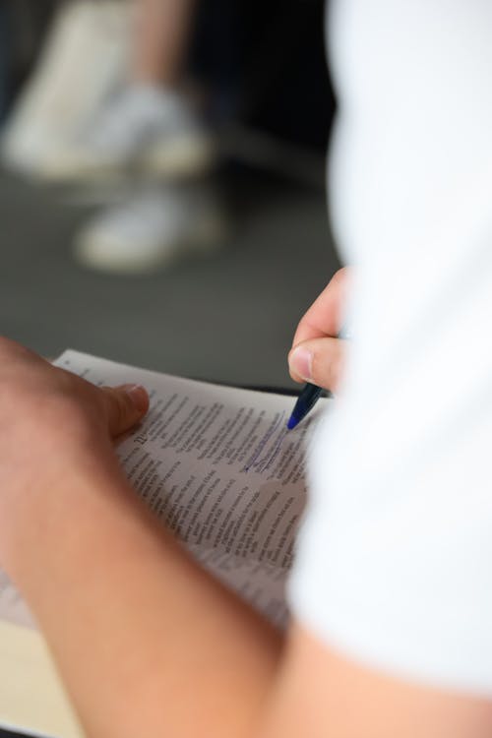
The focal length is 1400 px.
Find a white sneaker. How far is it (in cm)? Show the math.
Location: (135, 140)
Edge pixels: (44, 161), (202, 126)
Span in pixels = sqrt((202 - 44)^2 + (161 - 126)^2) = 162 px
Real span ≈ 24.6 cm
Depth = focal length * real span / span in pixels = 1400 * 24.6 / 162 = 212.6 cm
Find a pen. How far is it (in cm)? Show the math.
Location: (309, 396)
Edge pixels: (289, 429), (347, 330)
Span in pixels = sqrt((347 - 289)^2 + (429 - 330)^2) = 115 px
Real span ≈ 6.1 cm
Depth = focal length * real span / span in pixels = 1400 * 6.1 / 115 = 74.3 cm
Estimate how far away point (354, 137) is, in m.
0.484
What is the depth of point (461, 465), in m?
0.466
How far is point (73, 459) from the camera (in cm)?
60.5
